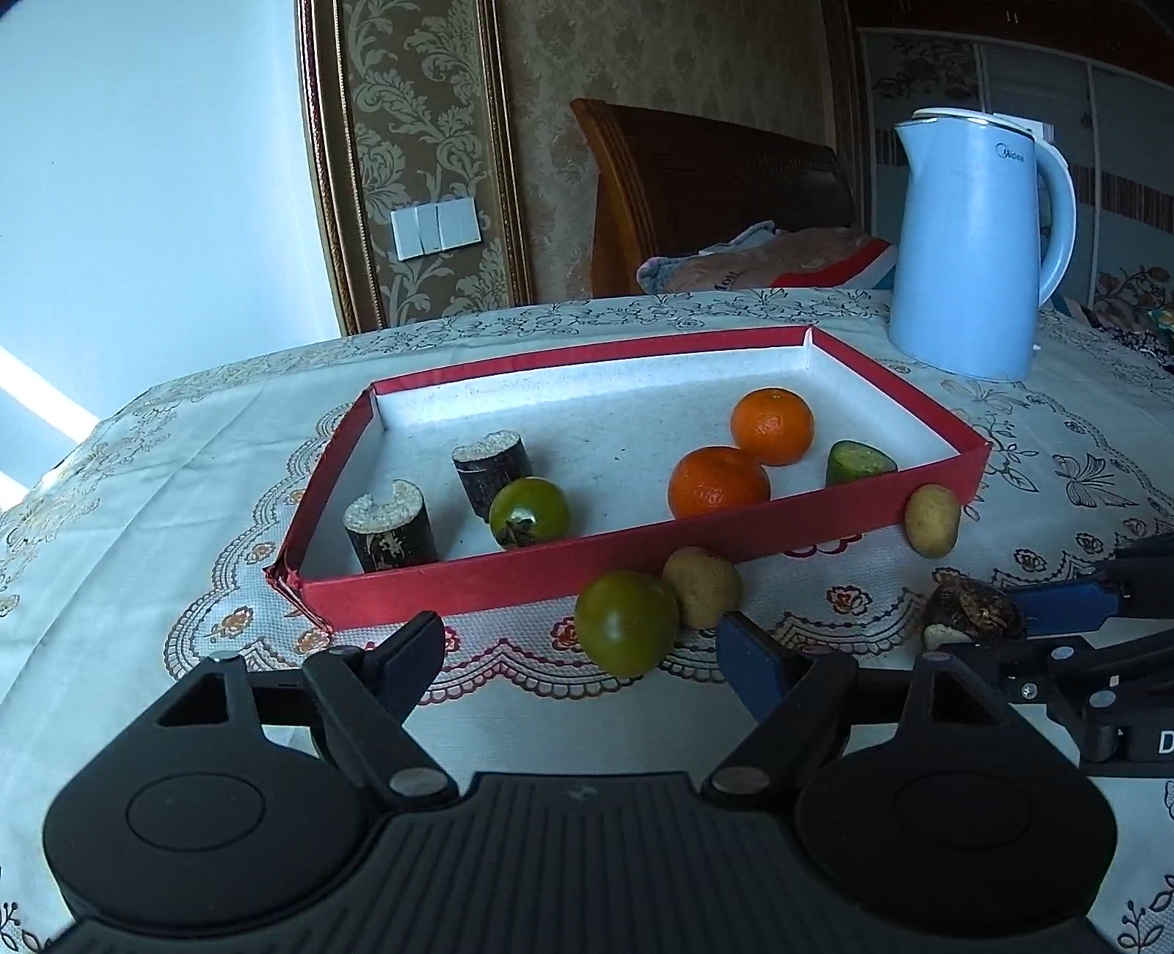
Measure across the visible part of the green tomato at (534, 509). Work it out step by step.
Actual size ≈ 3.2 cm
Opposite edges: (488, 518), (567, 504)
Size in the image = √((567 − 488)² + (518 − 504)²) = 80 px
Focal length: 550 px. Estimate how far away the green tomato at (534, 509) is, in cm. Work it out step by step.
Depth = focal length × actual size / size in the image = 550 × 3.2 / 80 = 22.0 cm
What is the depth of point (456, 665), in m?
0.184
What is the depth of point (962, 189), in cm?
31.2
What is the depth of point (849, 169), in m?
2.268
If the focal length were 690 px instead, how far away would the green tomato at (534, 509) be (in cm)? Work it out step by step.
Depth = focal length × actual size / size in the image = 690 × 3.2 / 80 = 27.6 cm
